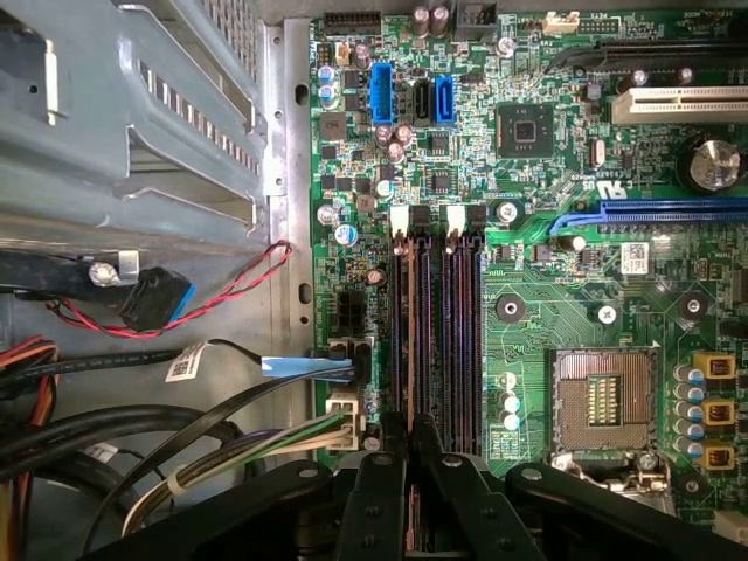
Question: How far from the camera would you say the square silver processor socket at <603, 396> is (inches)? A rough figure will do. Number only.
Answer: 7

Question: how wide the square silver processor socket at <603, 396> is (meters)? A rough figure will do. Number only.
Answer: 0.04

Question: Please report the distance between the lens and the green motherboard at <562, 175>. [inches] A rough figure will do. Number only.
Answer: 7

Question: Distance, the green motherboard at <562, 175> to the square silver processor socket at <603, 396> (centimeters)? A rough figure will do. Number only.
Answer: 9

